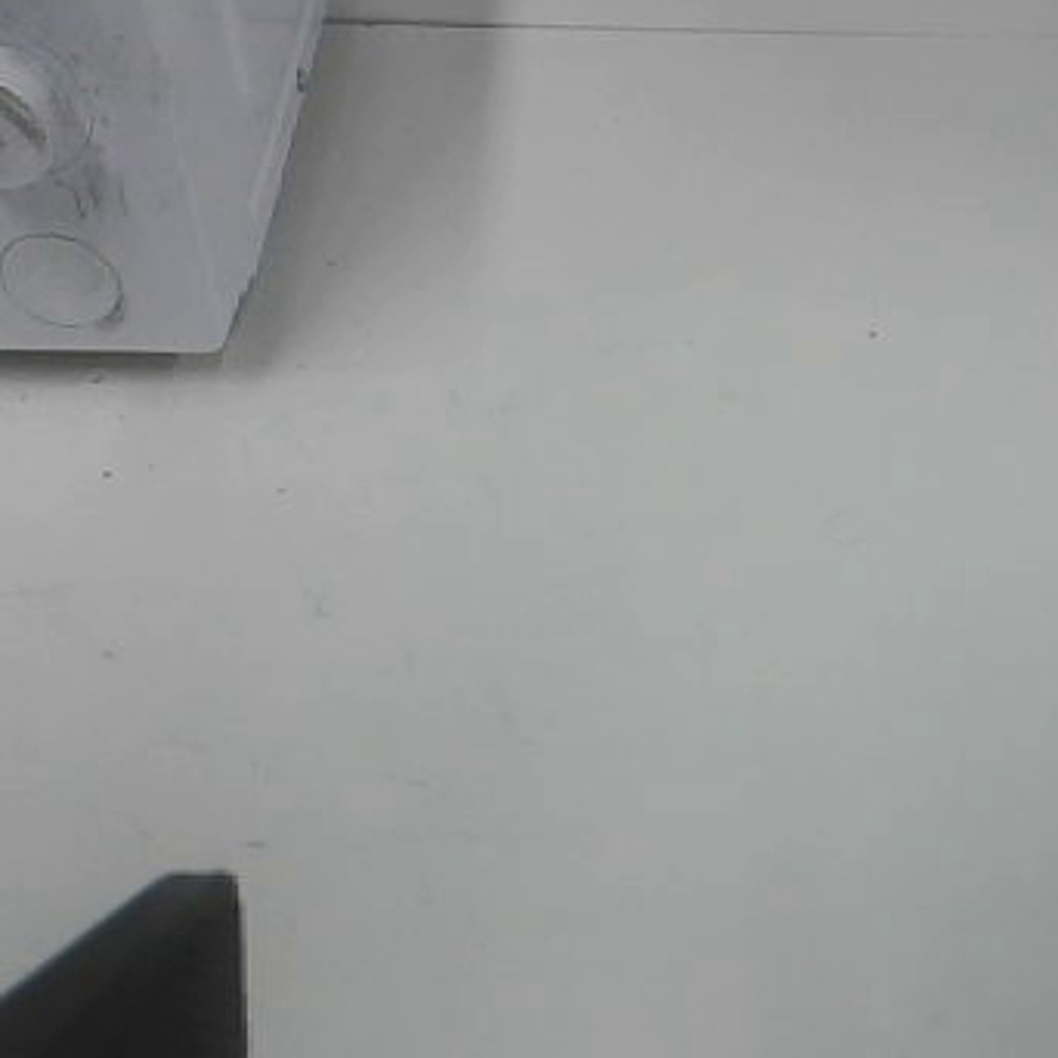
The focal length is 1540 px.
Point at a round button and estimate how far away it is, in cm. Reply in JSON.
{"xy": [57, 279], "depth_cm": 48.8}
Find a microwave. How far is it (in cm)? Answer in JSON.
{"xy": [1, 112], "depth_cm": 42.6}
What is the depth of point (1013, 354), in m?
0.56
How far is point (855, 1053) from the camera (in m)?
0.38
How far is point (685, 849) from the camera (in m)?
0.41
